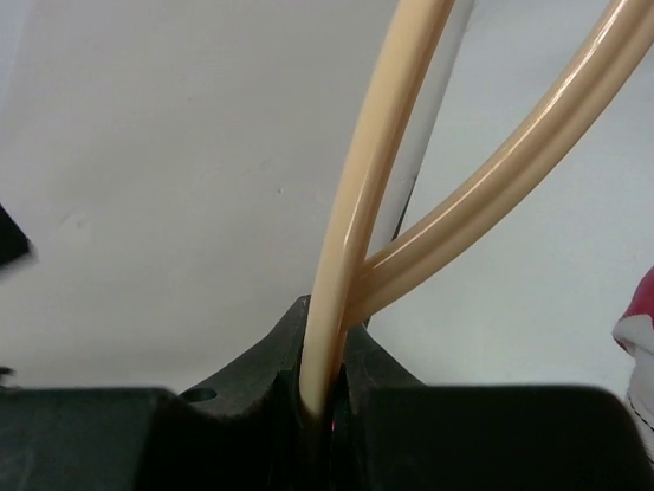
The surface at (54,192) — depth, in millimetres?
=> approximately 637 millimetres
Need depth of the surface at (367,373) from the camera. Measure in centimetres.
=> approximately 8.3 centimetres
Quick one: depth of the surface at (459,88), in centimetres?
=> approximately 72.4 centimetres
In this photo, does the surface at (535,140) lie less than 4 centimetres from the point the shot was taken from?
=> nope
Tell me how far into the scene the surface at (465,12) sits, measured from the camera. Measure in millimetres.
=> approximately 748 millimetres
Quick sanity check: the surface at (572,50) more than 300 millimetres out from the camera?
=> yep
